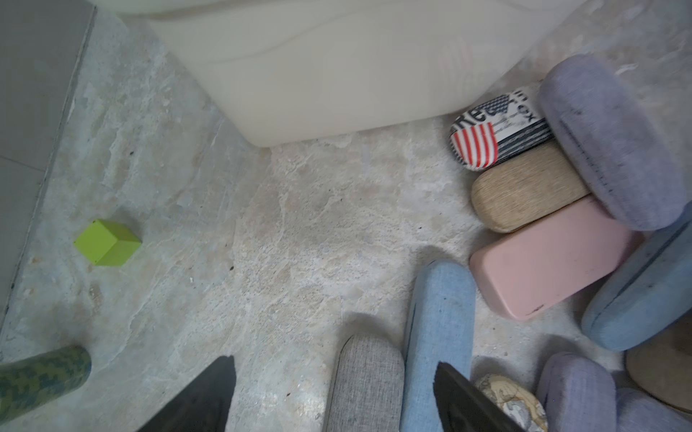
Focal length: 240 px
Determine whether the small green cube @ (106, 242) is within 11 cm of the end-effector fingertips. no
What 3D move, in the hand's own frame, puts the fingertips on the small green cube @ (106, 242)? 21.0 cm to the left, 2.3 cm down and 12.9 cm forward
